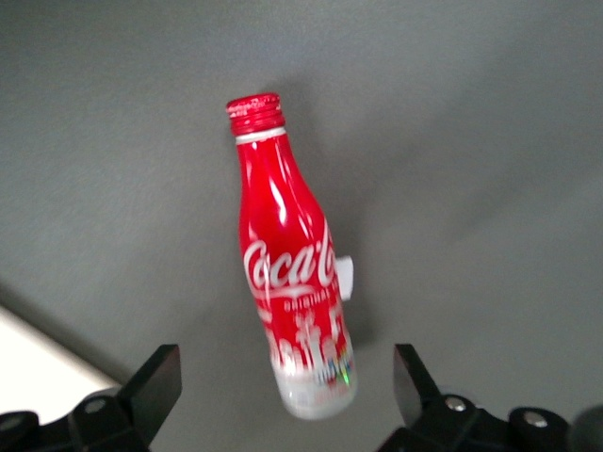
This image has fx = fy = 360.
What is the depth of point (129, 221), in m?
0.222
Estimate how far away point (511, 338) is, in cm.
25.2
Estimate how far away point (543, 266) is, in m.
0.237
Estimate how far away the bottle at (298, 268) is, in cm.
19.3
